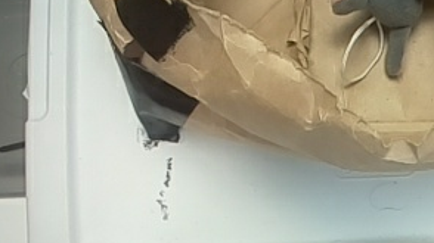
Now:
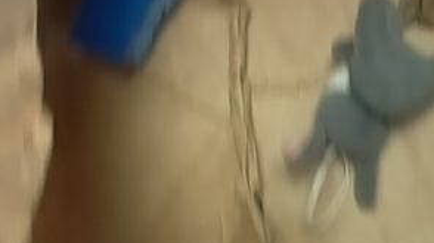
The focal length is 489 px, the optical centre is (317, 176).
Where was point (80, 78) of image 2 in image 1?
out of view
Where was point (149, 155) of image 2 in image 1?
[225, 8]
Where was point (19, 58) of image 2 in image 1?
out of view
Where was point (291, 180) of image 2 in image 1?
[334, 45]
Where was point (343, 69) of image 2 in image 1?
out of view
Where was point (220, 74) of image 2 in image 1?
out of view
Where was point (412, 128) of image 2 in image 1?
out of view
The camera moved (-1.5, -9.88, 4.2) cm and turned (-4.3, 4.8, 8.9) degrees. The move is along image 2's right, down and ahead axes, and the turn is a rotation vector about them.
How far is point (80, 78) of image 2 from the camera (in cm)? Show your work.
Match in image 1: out of view, so can't triangulate
Depth by eye ≈ 22.8 cm
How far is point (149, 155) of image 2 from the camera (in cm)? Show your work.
Match in image 1: (225, 8)
Lens distortion: small
Without the rotation = (225, 8) rotated by (4.3, -4.8, -8.9) degrees = (149, -18)
Parallax in y = -18 − 155 = -173 px
Pixels from centre = -18 − 176 = -194 px
Depth = (focal length × move down − pixels from centre × move ahead) / parallax = (489 × (-9.88) − (-194) × 4.2) / (-173) = (-4831.32 − (-814.8)) / (-173) = -4016.52 / (-173) = 23.2 cm
